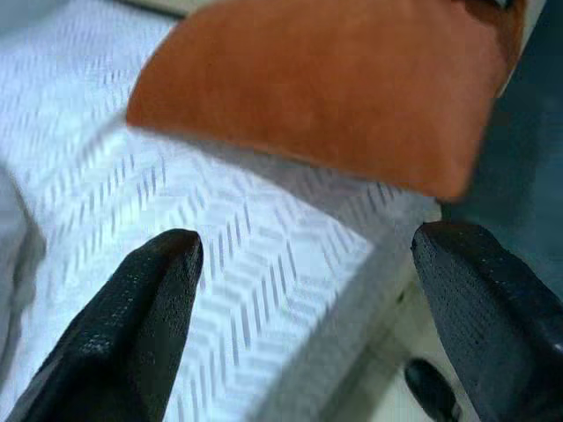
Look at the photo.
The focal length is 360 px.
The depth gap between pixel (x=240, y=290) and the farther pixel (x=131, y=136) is 17 centimeters.
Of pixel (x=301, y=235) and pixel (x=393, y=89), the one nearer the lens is pixel (x=393, y=89).
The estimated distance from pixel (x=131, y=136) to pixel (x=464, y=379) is 54 centimeters.
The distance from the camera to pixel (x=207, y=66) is 42 centimeters.
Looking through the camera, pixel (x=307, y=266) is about 37 centimeters away.
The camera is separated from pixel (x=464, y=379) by 8 centimeters.
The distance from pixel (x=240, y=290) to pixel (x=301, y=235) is 9 centimeters.
